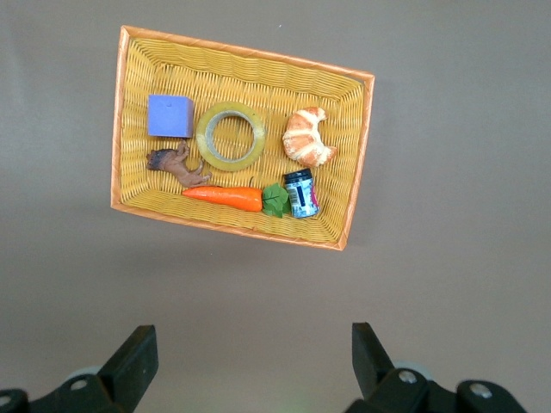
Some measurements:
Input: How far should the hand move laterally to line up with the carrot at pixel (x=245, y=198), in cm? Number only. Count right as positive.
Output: -4.0
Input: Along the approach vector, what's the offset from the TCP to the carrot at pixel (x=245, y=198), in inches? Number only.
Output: 16.4
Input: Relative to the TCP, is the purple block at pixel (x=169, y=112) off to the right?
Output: No
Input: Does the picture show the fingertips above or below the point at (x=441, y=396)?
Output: Above
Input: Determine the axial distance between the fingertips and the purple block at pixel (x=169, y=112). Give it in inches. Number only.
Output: 14.9
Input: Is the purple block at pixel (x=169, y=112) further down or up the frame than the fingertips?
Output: Up
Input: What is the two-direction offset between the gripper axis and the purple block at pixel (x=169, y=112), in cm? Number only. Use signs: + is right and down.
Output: -15.5, -16.7
